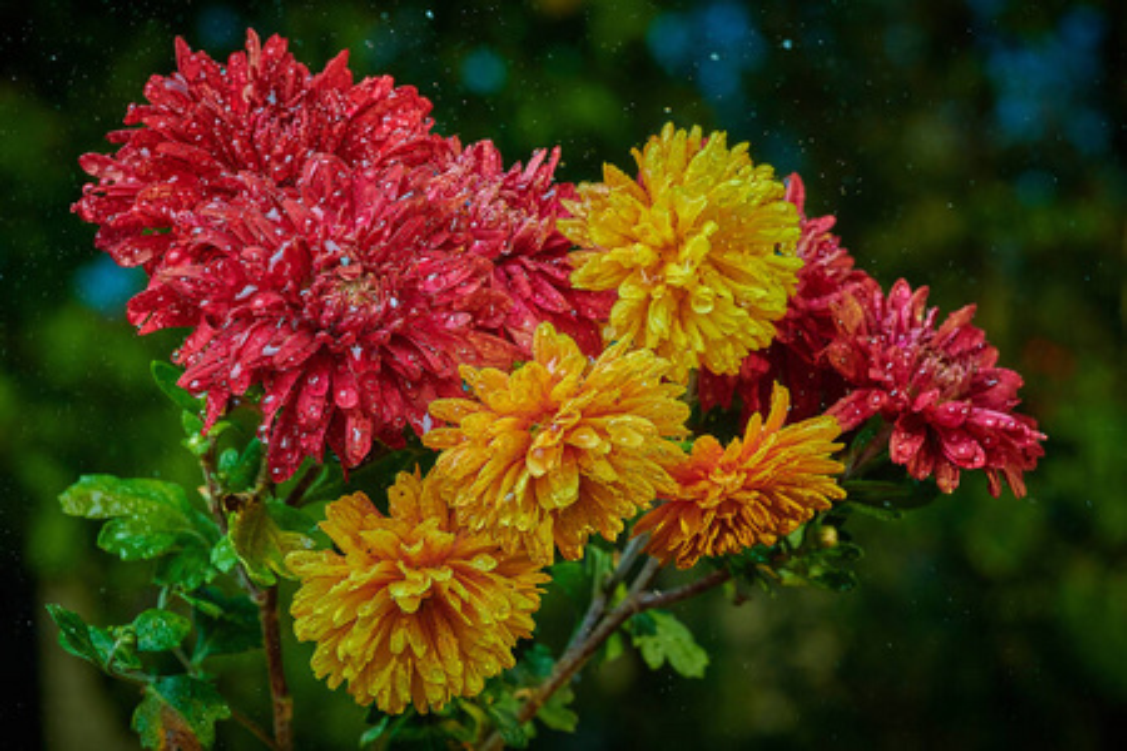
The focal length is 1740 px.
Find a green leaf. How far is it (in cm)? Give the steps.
Pixel: (149, 524)
Edge pixels: (71, 486), (214, 569)
Size in the image = √((214 − 71)² + (569 − 486)²) = 165 px
Real size ≈ 3.9 cm
Depth = focal length × real size ÷ size in the image = 1740 × 3.9 ÷ 165 = 41.1 cm
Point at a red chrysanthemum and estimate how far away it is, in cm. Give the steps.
Pixel: (326, 306)
Edge pixels: (131, 301), (502, 306)
Size in the image = √((502 − 131)² + (306 − 301)²) = 371 px
Real size ≈ 7.2 cm
Depth = focal length × real size ÷ size in the image = 1740 × 7.2 ÷ 371 = 33.8 cm
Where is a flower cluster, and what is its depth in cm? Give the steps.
Pixel: (512, 349)
Edge pixels: (98, 244), (1030, 469)
Size in the image = √((1030 − 98)² + (469 − 244)²) = 959 px
Real size ≈ 19.4 cm
Depth = focal length × real size ÷ size in the image = 1740 × 19.4 ÷ 959 = 35.2 cm
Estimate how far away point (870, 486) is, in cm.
40.8
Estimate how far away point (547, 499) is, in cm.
33.0
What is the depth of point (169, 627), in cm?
40.8
